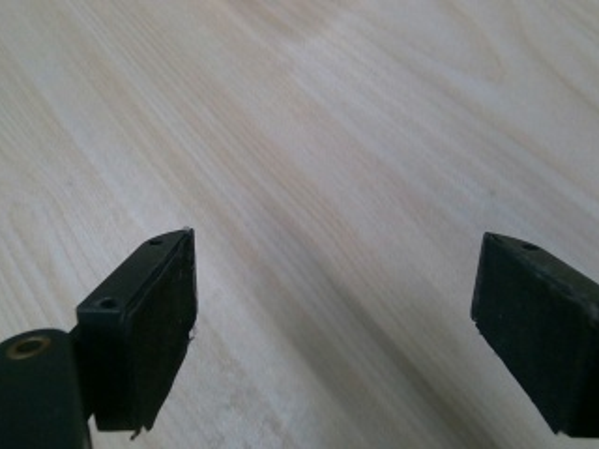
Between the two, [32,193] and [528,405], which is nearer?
[528,405]

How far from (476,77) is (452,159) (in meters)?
0.032

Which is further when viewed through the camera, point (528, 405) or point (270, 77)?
point (270, 77)

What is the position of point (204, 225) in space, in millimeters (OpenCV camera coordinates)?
(-34, 0, 147)

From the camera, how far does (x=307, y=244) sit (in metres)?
0.140

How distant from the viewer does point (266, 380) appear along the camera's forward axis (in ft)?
0.432

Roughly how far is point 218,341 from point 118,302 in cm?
7.6

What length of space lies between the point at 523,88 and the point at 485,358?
0.091 metres

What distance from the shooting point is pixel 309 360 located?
0.431ft

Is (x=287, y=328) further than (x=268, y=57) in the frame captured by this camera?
No

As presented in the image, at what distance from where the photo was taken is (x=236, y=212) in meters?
0.146

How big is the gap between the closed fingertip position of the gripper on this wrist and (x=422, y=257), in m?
0.039

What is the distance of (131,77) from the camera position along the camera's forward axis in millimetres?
166

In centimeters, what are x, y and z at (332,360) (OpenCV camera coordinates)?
(1.0, 4.3, 13.0)

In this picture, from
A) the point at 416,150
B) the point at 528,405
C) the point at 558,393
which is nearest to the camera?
the point at 558,393

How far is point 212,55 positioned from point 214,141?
1.48 inches

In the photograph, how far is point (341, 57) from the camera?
15.3 cm

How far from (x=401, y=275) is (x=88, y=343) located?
9.6 cm

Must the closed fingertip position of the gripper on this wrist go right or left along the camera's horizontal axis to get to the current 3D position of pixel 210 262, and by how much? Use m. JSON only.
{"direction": "left", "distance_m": 0.039}

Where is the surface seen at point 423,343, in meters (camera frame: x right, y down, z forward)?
(0.039, 0.037, 0.127)

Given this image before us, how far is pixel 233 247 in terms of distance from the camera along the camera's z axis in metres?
0.143

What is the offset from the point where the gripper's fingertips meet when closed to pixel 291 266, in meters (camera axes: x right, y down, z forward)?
(-0.010, 0.008, 0.026)

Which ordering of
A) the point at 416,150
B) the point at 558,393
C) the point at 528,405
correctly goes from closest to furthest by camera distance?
the point at 558,393
the point at 528,405
the point at 416,150

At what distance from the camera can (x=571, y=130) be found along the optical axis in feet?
0.442

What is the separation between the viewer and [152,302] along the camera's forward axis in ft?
0.236

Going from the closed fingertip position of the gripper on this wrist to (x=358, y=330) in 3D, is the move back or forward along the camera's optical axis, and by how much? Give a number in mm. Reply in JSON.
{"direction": "forward", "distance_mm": 19}

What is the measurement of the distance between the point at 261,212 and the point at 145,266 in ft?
0.231
